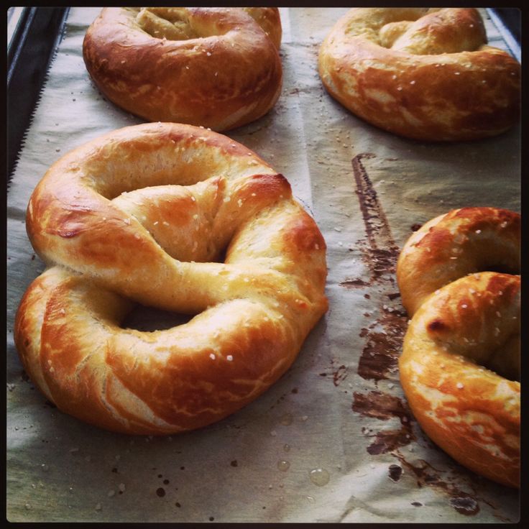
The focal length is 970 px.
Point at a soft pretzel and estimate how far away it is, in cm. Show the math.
Location: (168, 263)
Opposite edges: (69, 412), (254, 155)
Apparent size = sqrt((254 - 69)**2 + (412 - 155)**2) = 317 px
Actual size ~ 11.0 cm
Depth = focal length * actual size / apparent size = 970 * 11.0 / 317 = 33.7 cm
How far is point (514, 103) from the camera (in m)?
0.428
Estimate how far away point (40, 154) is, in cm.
40.7
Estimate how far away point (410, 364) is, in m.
0.333
